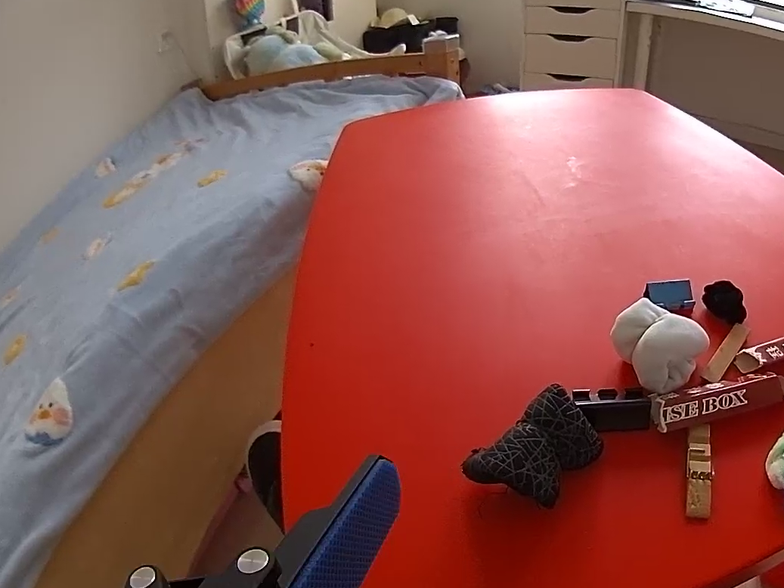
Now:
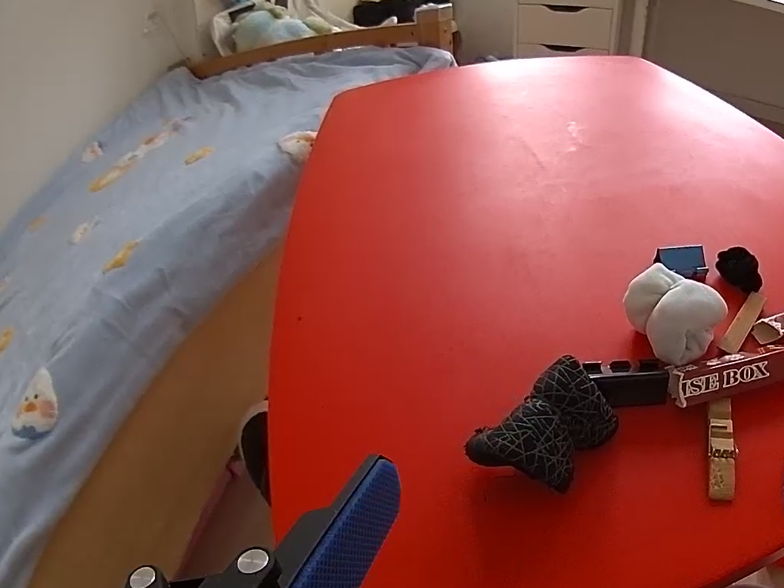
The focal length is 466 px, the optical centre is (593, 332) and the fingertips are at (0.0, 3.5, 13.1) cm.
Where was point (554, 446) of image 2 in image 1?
[541, 465]
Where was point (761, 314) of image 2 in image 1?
[744, 345]
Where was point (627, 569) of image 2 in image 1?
[611, 579]
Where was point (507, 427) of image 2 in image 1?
[499, 448]
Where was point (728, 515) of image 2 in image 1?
[704, 532]
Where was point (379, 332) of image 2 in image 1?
[385, 359]
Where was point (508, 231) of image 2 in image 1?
[509, 266]
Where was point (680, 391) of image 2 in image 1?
[661, 417]
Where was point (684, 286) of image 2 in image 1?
[667, 319]
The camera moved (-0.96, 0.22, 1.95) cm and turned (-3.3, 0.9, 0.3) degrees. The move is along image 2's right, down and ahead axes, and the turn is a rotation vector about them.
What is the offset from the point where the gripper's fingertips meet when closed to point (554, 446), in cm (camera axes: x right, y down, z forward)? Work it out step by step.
Match in image 1: (541, 465)
Lens distortion: small
With the camera's turn undone = (541, 465) rotated by (3.3, -0.9, -0.3) degrees = (535, 437)
Disparity in x = 535 - 554 = -19 px
Pixels from centre = 535 - 593 = -58 px
Depth = (focal length * move right - pixels from centre * move ahead) / disparity = (466 * (-0.96) - (-58) * 1.95) / (-19) = (-447.36 - (-113.1)) / (-19) = -334.26 / (-19) = 17.6 cm
Right of the camera = (x - centre x) * depth / focal length = (554 - 593) * 17.6 / 466 = -1.5 cm
Down from the camera = (y - centre y) * depth / focal length = (446 - 332) * 17.6 / 466 = 4.3 cm
Offset = (right, down, depth) - fingertips = (-1.5, 4.3, 17.6) - (0.0, 3.5, 13.1) = (-1.5, 0.8, 4.5) cm
If I closed now, would that point be between the fingertips? no
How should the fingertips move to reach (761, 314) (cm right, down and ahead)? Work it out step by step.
Match in image 1: (744, 345)
Lens distortion: too large to triangulate
Depth by eye ≈ 27.9 cm
Right of the camera ≈ 10.5 cm
Down from the camera ≈ -1.1 cm
Offset = (right, down, depth) - fingertips = (10.5, -1.1, 27.9) - (0.0, 3.5, 13.1) = (10.5, -4.6, 14.8) cm
If I closed now, would that point be between the fingertips? no
